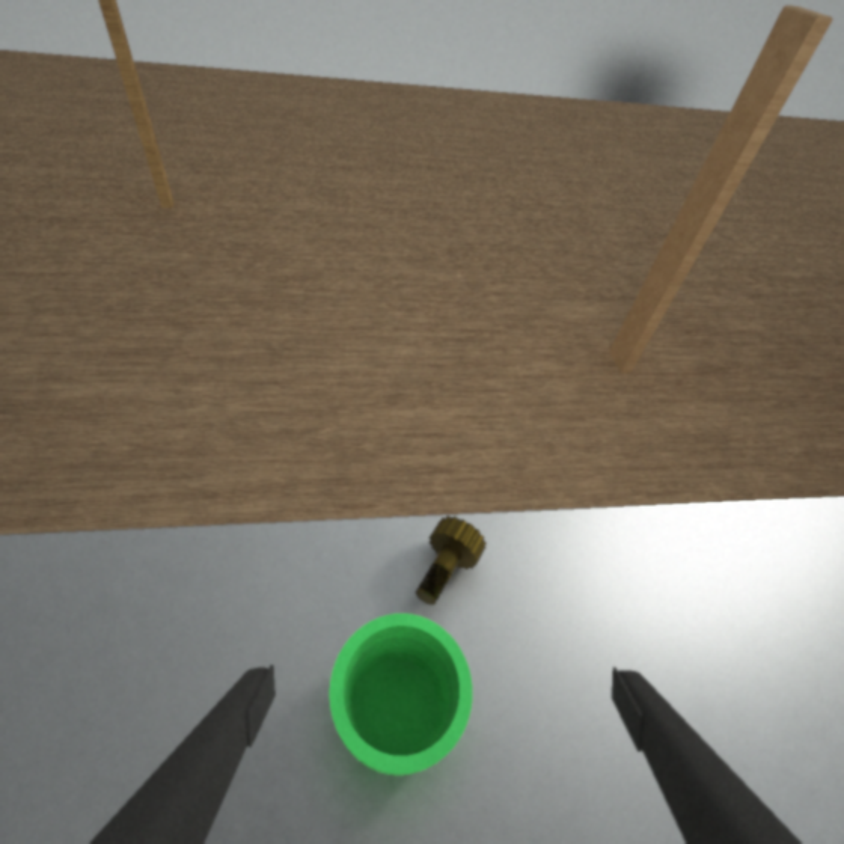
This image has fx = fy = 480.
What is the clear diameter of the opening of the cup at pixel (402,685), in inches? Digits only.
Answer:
1.5
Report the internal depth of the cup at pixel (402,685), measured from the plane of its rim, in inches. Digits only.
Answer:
1.1
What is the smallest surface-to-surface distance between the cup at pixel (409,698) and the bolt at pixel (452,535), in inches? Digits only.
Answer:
0.6
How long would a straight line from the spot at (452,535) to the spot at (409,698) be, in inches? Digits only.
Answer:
2.5
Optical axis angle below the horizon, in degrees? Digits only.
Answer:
48
